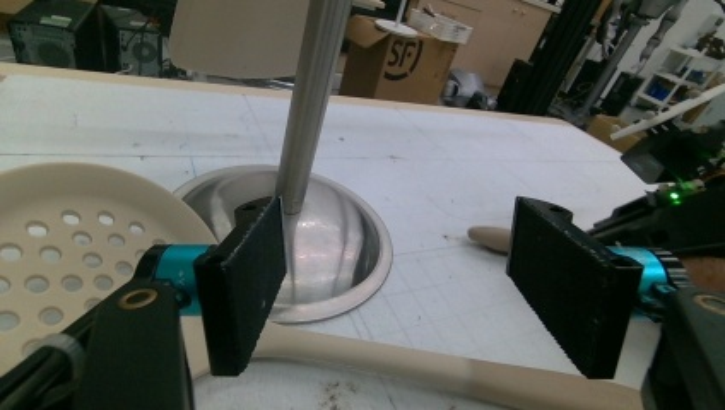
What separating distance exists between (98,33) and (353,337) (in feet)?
5.500

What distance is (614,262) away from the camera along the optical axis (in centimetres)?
6.8

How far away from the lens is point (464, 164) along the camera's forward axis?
0.406 m

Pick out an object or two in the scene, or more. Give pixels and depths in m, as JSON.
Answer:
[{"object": "skimmer", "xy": [58, 246], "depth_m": 0.146}, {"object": "stand", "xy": [300, 231], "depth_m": 0.243}]

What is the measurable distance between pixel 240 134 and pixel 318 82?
17.0 cm

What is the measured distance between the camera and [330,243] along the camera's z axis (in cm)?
24.3

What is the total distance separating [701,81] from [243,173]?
6.394 metres

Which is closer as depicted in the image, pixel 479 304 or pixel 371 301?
pixel 371 301

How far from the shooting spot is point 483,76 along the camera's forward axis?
3.260 metres

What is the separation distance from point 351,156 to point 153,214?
0.203 meters

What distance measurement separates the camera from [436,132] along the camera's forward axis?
0.463m

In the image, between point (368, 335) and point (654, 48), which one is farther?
point (654, 48)

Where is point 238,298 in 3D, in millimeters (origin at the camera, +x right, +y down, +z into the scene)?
(-24, 18, 72)

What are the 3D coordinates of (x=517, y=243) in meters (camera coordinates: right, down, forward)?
(0.043, 0.011, 0.104)

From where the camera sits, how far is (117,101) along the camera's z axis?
318 millimetres

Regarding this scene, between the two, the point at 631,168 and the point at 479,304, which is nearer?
the point at 479,304

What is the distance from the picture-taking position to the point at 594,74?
3.420 m

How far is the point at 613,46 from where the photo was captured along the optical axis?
125.53 inches
